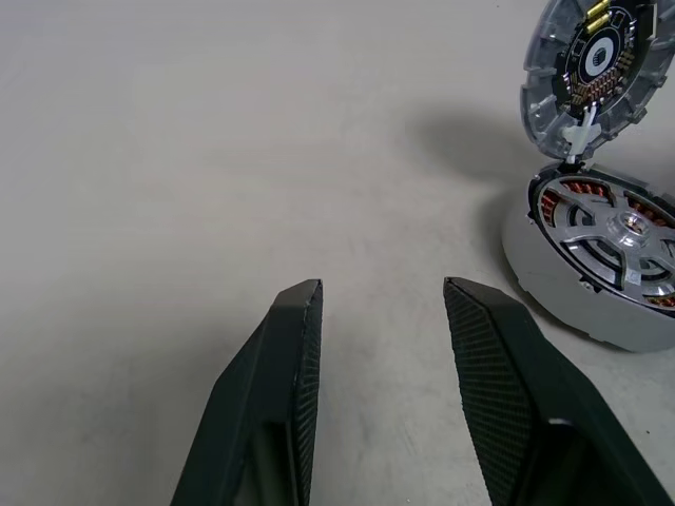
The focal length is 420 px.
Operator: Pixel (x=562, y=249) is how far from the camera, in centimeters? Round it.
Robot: It's 14cm away.
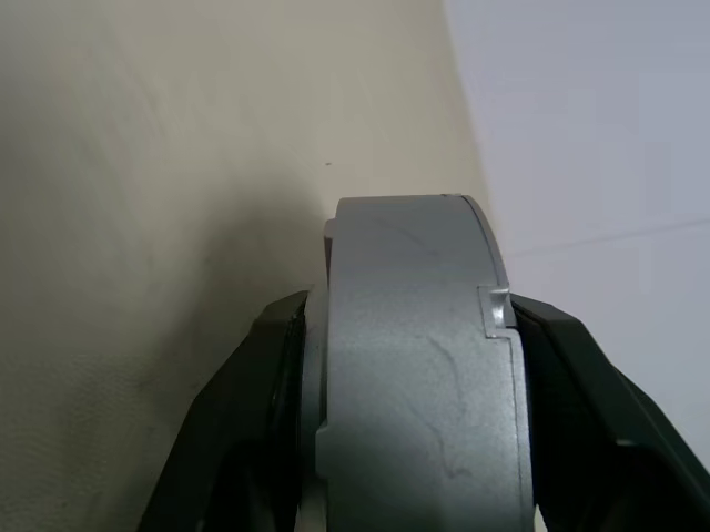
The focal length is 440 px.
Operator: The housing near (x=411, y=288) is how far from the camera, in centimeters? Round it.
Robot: It's 7cm away.
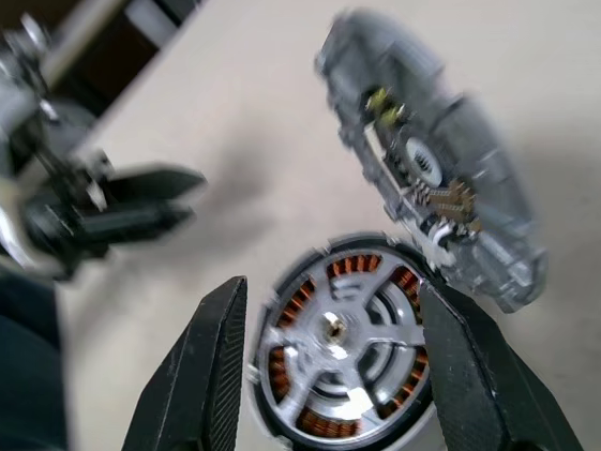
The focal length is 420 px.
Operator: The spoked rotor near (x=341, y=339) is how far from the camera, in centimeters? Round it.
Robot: It's 15cm away.
